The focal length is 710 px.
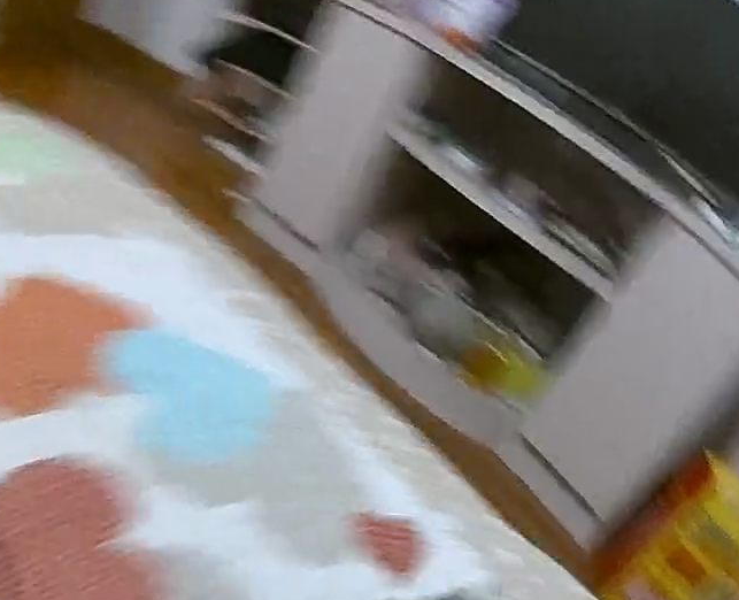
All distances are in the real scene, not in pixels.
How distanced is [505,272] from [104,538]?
1.554m

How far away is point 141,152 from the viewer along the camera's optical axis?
210.6cm

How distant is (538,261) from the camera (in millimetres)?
1690

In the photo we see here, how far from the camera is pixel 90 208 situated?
0.451 m

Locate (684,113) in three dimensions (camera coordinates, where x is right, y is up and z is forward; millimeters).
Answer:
(789, 491, 1591)

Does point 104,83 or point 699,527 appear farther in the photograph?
point 104,83

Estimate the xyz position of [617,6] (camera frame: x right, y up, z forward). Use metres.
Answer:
(0.667, 0.772, 1.640)

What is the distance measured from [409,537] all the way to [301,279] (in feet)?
4.719

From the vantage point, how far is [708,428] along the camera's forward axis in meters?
1.325

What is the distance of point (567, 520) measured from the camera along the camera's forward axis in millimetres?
1423

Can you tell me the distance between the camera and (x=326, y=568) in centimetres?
29.9

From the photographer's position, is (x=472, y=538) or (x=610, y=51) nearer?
(x=472, y=538)

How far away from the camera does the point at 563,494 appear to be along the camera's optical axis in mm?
1428

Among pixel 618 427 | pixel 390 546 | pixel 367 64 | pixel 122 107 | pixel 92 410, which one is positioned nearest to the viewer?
pixel 92 410

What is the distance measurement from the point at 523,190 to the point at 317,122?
1.689ft

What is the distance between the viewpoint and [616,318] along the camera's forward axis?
4.389 ft

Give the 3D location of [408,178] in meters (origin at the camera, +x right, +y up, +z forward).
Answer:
(0.103, 0.295, 1.714)

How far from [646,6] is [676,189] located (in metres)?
0.495

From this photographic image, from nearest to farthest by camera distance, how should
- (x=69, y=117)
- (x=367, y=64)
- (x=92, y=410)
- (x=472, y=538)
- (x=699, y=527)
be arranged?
(x=92, y=410) → (x=472, y=538) → (x=699, y=527) → (x=367, y=64) → (x=69, y=117)

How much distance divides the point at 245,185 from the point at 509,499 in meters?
1.249

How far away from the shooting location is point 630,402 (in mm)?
1333

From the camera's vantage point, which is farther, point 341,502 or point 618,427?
point 618,427

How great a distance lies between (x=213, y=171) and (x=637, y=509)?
1.539 metres
